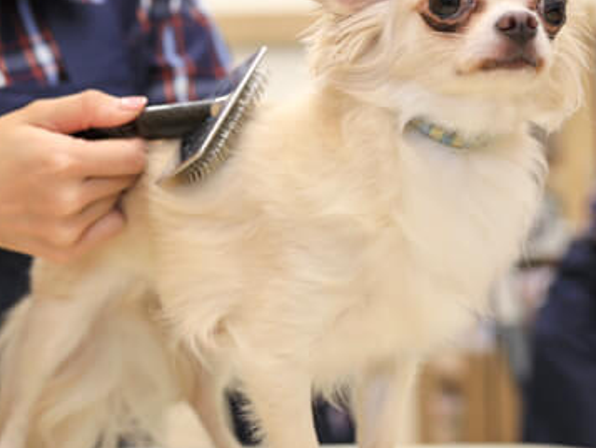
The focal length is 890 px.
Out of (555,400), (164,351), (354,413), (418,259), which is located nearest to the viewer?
(418,259)

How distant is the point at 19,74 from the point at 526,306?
2484 millimetres

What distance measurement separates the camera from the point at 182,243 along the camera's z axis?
0.89 meters

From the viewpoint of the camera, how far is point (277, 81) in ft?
5.11

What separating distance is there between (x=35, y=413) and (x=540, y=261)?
2.41m

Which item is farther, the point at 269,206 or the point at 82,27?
the point at 82,27

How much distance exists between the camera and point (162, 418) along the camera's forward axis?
3.90 ft

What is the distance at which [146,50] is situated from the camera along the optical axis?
4.10ft

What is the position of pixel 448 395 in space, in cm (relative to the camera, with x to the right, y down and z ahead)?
(64, 73, 379)

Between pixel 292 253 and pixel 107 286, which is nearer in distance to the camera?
pixel 292 253

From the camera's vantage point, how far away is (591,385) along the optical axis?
94.6 inches

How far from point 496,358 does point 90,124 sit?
2952mm

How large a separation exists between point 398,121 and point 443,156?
50 millimetres

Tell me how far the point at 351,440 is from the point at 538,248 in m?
2.44

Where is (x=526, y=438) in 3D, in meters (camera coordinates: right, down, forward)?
(0.67, 0.62, 2.58)

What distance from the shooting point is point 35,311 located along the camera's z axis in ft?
3.43

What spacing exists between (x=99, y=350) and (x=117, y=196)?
23 cm

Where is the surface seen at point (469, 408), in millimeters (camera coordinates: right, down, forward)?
(701, 752, 3620)

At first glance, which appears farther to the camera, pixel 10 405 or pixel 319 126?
pixel 10 405

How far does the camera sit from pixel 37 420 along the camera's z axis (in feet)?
3.48

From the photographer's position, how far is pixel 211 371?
108cm

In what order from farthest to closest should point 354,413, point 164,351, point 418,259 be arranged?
point 164,351 > point 354,413 > point 418,259

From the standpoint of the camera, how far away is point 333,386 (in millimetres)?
918
